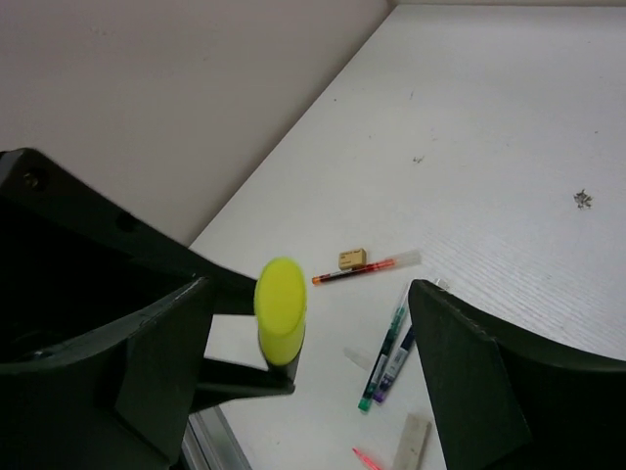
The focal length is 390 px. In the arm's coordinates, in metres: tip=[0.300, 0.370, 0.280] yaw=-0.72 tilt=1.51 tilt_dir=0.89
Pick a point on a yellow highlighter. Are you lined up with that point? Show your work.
Yellow highlighter: at (281, 286)
Spot straight below the gripper: (469, 418)
Offset right in the image ~ 0.009 m, after correcting for the viewing angle (in raw pixels, the point is left of the landing spot)
Offset up in the image ~ -0.016 m, after correcting for the viewing angle (in raw pixels, the point is above the landing spot)
Image right, in the arm's axes = (cos(yaw), sin(yaw)) = (cos(-0.72), sin(-0.72)) = (0.752, -0.659)
Image up, in the arm's axes = (-sin(yaw), cos(yaw)) = (0.659, 0.752)
Move = offset right * image right + offset up * image up = 0.009 * (0.752, -0.659) + (-0.016) * (0.659, 0.752) = (-0.004, -0.018) m
Goal = tip + move = (0.300, 0.370) + (-0.004, -0.018) = (0.296, 0.352) m
Distance to move = sqrt((-0.004)**2 + (-0.018)**2) = 0.018 m
Lined up (within 0.02 m)? 0.018 < 0.02, so yes
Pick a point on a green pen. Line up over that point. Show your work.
Green pen: at (398, 312)
Spot straight below the gripper: (469, 418)
Offset right in the image ~ -0.047 m
Offset up in the image ~ 0.109 m
Image right, in the arm's axes = (cos(yaw), sin(yaw)) = (cos(-0.72), sin(-0.72)) = (0.752, -0.659)
Image up, in the arm's axes = (-sin(yaw), cos(yaw)) = (0.659, 0.752)
Move = offset right * image right + offset up * image up = -0.047 * (0.752, -0.659) + 0.109 * (0.659, 0.752) = (0.036, 0.113) m
Goal = tip + move = (0.300, 0.370) + (0.036, 0.113) = (0.336, 0.483) m
Distance to move = sqrt(0.036**2 + 0.113**2) = 0.119 m
Lined up to begin with (within 0.02 m)? 0.119 >= 0.02, so no
